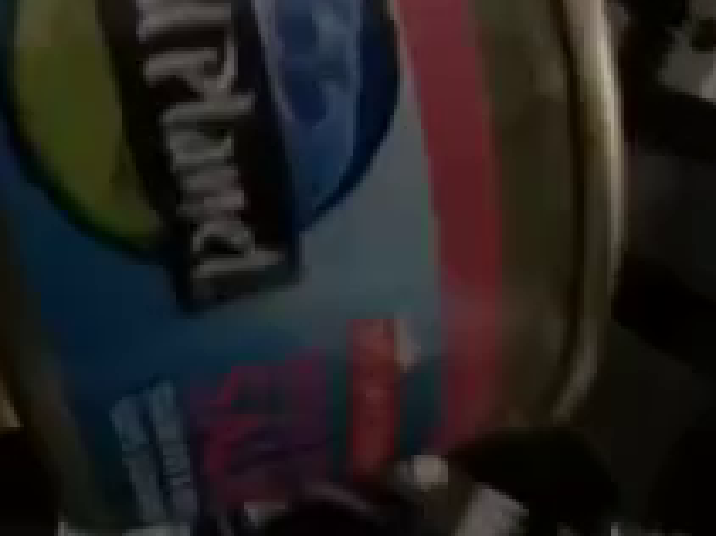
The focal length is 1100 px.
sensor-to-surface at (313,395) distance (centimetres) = 8.6
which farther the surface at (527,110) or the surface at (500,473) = surface at (500,473)
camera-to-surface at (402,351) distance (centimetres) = 8.5
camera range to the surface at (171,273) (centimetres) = 7.9
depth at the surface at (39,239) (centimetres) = 7.7
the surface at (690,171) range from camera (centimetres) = 17.2
